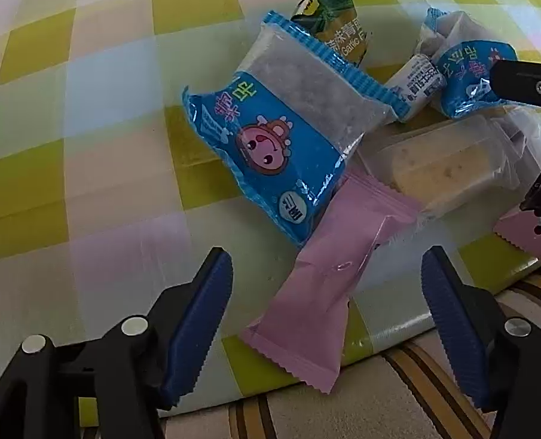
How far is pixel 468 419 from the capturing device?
10.3 cm

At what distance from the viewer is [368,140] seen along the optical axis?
17.5cm

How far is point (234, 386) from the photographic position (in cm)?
13.7

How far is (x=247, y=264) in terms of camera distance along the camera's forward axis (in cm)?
15.3

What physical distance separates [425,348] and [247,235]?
0.296ft

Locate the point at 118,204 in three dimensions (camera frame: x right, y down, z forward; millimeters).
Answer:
(-70, -5, 158)

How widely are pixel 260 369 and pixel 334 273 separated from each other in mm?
50

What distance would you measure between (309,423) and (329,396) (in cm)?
1.5

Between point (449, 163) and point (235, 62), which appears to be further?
point (235, 62)

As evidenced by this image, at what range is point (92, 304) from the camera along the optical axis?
14.2cm

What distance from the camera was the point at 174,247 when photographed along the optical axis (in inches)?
6.03

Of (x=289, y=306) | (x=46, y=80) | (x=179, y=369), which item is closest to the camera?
(x=179, y=369)

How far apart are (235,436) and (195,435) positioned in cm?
1.6

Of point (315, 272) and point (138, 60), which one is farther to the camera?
point (138, 60)

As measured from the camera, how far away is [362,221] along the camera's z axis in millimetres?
139

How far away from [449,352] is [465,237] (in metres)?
0.095

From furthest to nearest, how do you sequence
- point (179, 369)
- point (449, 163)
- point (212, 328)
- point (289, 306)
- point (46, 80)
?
1. point (46, 80)
2. point (449, 163)
3. point (289, 306)
4. point (212, 328)
5. point (179, 369)

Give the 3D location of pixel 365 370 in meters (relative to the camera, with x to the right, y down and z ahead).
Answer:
(0.036, 0.062, 0.138)

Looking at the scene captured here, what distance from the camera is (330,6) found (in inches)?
6.41

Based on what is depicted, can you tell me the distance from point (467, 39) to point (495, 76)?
0.033m

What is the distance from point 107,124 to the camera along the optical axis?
171 mm

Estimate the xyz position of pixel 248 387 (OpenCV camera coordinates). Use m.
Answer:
(-0.011, 0.067, 0.137)

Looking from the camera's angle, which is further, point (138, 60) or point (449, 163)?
point (138, 60)
